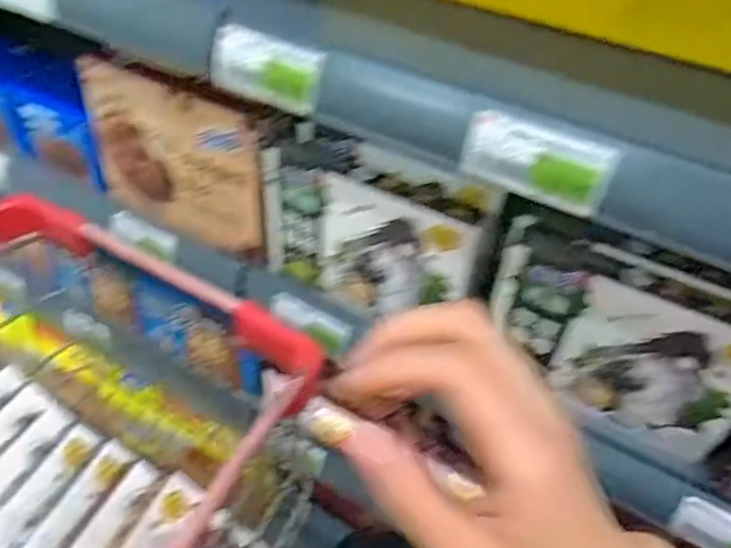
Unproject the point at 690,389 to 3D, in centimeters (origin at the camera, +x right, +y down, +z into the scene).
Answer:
(22.5, 8.0, 44.0)

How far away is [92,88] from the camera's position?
564 millimetres

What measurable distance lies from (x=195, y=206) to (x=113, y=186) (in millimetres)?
109

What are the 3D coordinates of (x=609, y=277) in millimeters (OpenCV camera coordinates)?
(164, 2, 426)

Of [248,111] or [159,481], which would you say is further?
[159,481]

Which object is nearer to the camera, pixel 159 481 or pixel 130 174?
pixel 159 481

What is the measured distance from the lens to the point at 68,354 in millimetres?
869

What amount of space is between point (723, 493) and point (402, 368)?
374 mm

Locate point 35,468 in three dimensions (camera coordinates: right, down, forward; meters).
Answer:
(-0.296, 0.174, 0.553)

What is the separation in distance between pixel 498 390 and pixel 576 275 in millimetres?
249

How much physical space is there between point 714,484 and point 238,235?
17.21 inches

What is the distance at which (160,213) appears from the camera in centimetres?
61.5

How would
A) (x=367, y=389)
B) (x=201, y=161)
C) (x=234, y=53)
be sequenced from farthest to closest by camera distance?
(x=201, y=161), (x=234, y=53), (x=367, y=389)

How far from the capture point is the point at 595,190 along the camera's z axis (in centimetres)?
35.4

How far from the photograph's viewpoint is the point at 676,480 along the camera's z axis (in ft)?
1.595

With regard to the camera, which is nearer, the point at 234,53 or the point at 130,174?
the point at 234,53

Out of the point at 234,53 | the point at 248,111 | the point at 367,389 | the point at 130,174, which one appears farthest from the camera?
the point at 130,174

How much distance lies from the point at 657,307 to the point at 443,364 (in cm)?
25.6

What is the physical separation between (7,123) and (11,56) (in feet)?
0.280

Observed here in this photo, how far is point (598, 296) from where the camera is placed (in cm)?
43.6

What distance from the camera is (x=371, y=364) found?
0.738ft

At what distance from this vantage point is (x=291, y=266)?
1.917 feet

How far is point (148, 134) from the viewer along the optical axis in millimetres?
559
